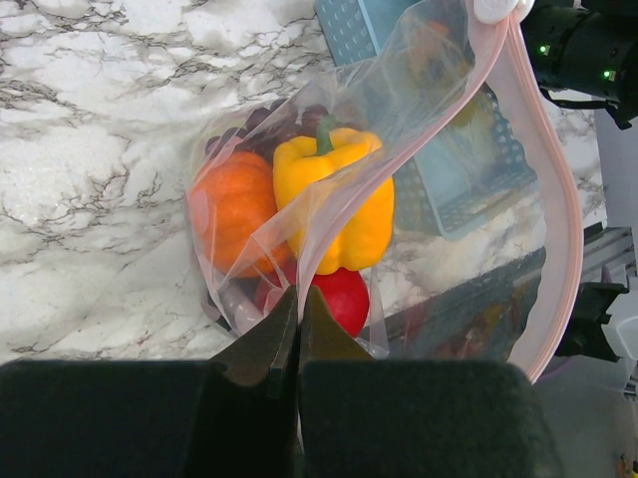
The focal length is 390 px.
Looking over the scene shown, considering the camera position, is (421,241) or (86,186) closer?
(86,186)

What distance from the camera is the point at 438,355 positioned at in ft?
1.665

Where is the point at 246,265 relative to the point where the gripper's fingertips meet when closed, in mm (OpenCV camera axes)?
(-38, -6, 81)

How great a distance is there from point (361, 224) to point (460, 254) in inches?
13.57

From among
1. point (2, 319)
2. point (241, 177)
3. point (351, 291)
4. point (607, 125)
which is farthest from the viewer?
point (607, 125)

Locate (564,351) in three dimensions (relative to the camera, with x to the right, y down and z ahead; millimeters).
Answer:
(302, 134, 482)

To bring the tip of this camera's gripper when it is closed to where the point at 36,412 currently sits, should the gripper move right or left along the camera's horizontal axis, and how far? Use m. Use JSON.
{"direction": "left", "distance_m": 0.016}

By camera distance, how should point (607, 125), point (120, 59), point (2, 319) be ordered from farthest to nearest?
point (607, 125) → point (120, 59) → point (2, 319)

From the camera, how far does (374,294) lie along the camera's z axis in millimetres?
463

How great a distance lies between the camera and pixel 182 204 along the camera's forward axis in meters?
0.363

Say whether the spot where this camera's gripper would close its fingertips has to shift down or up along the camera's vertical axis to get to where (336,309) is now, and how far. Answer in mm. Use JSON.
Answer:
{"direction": "down", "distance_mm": 23}

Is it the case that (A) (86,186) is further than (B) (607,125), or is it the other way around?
(B) (607,125)

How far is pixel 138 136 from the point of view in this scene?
34.5 cm

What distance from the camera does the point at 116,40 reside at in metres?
0.334

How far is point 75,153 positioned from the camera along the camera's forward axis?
32.4 cm

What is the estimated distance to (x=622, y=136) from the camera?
25.22 inches

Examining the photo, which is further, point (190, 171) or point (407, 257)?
point (407, 257)

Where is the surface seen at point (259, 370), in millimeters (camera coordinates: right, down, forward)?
(-11, 23, 71)

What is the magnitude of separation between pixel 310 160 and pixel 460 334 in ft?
1.343

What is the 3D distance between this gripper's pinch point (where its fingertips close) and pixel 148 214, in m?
0.255

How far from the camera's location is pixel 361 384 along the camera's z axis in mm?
32

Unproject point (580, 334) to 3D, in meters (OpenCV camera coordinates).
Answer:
(0.305, 0.107, 0.456)

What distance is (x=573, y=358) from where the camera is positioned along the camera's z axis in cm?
64.2

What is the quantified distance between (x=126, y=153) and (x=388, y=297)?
319 millimetres

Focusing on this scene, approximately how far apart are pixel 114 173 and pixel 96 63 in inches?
3.69

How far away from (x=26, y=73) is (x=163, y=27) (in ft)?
0.387

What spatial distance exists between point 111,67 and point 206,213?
20.4cm
